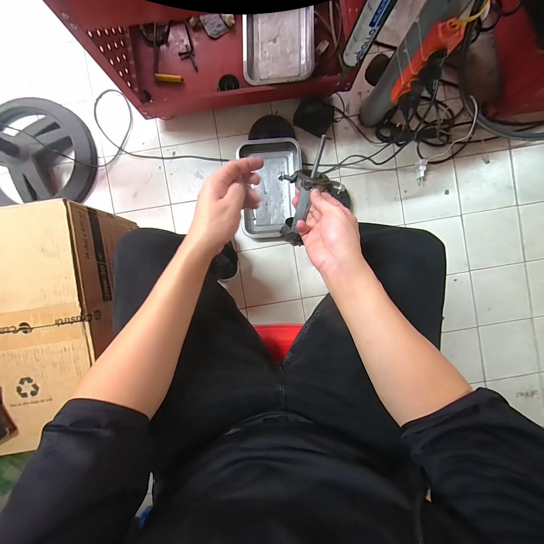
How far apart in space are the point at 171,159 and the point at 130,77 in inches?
9.25

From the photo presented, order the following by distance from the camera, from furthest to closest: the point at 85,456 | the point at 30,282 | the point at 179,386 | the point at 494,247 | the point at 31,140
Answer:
the point at 494,247, the point at 31,140, the point at 30,282, the point at 179,386, the point at 85,456

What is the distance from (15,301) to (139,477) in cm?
36.1

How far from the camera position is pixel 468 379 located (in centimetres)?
89.7

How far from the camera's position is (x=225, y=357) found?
34.7 cm

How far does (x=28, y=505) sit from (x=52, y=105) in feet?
3.856

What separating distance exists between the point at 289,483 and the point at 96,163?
1.085 m

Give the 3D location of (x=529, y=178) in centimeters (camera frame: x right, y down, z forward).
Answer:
(93.7, -34.1, 89.6)

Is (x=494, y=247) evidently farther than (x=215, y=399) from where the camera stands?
Yes

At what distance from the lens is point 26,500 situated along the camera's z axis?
0.603 feet

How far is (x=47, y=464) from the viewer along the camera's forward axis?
204 mm

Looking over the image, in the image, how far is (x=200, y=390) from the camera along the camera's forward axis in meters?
0.320

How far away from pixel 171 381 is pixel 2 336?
336 mm

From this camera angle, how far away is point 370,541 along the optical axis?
0.171 meters

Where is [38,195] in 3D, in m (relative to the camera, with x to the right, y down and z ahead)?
(-0.792, -0.259, 0.835)

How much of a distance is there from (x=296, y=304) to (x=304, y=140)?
0.583 m

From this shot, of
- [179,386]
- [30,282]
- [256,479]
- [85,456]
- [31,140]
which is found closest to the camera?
[85,456]

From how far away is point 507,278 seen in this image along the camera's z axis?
2.923 feet

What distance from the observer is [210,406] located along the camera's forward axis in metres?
0.318

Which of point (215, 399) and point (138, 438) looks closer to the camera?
point (138, 438)

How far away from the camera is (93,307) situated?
423mm

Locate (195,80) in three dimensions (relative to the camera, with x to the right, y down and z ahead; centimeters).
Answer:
(-25.0, -62.9, 80.8)

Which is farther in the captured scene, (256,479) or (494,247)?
(494,247)
